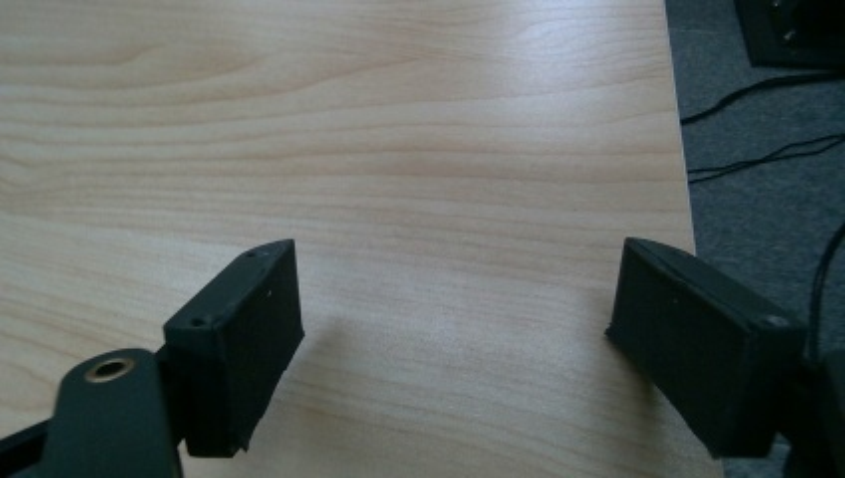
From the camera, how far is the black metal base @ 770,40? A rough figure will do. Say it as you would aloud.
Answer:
one hundred twelve centimetres
